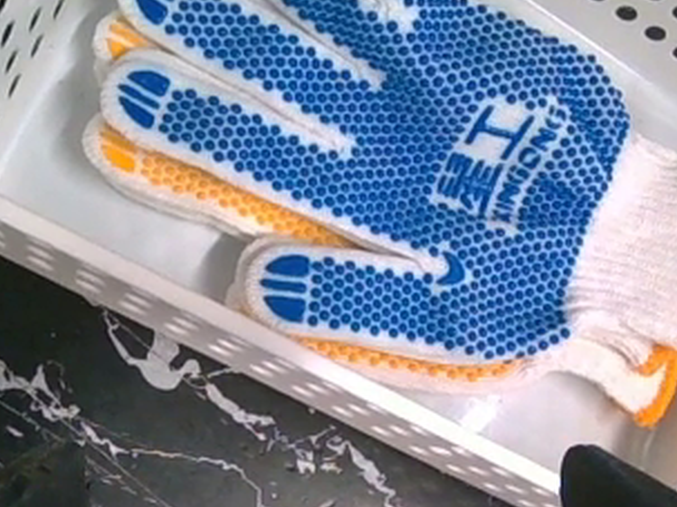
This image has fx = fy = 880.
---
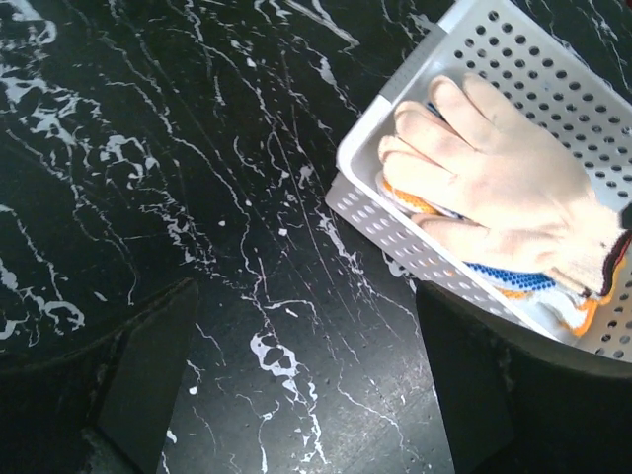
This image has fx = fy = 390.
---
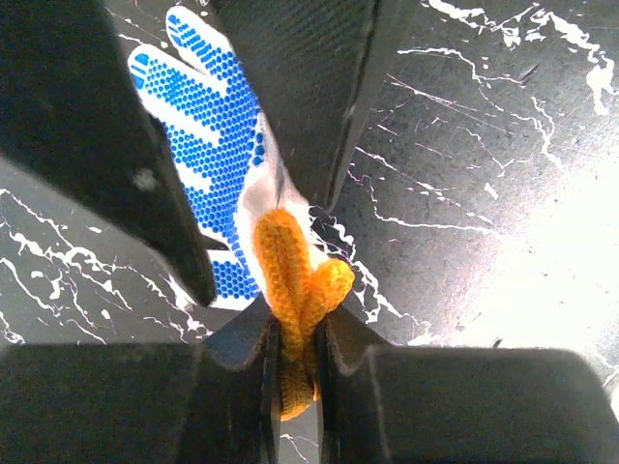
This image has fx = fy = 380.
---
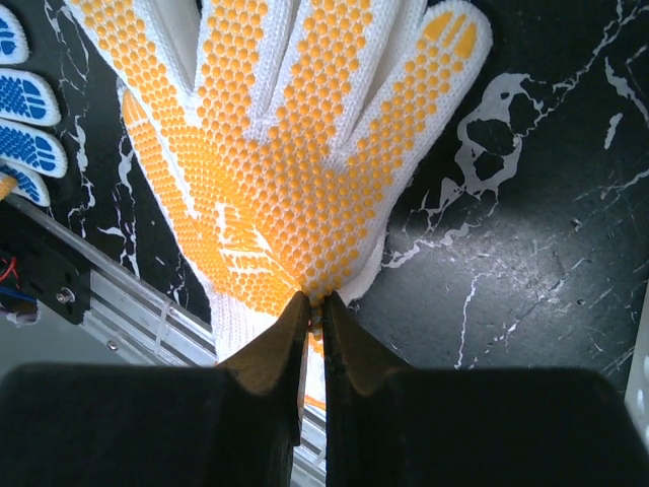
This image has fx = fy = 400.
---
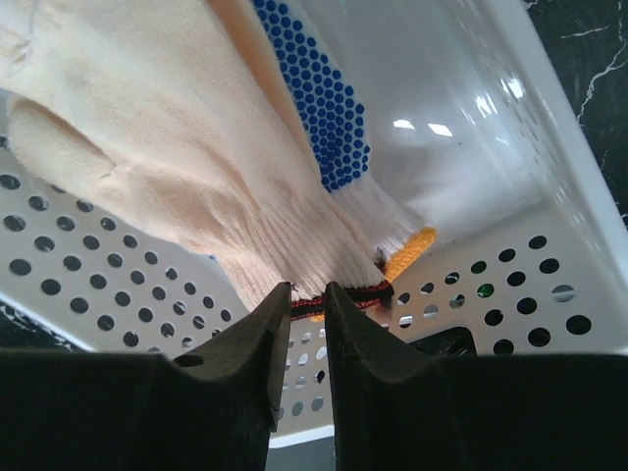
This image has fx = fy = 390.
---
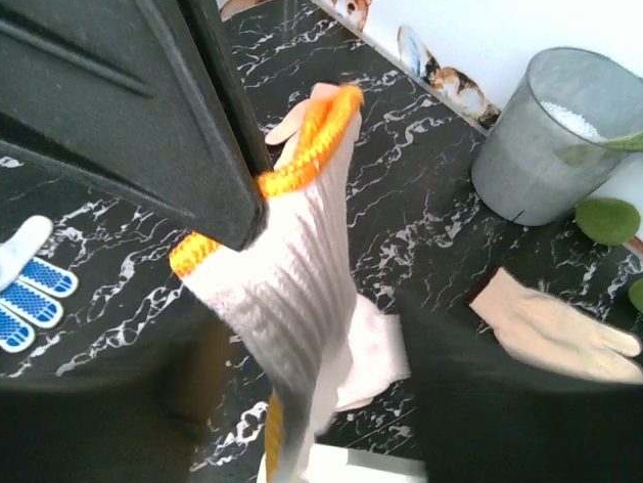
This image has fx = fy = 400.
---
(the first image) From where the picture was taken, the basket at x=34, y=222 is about 0.207 metres away.
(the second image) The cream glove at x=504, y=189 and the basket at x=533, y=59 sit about 0.117 metres from each other.
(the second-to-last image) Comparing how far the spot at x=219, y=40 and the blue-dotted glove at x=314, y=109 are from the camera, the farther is the blue-dotted glove at x=314, y=109.
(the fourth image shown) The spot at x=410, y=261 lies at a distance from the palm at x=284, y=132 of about 0.080 metres.
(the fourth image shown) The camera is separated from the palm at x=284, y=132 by 0.132 metres.
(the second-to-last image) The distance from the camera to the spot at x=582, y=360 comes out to 0.034 metres.
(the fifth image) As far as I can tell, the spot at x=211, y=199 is 0.155 metres from the camera.
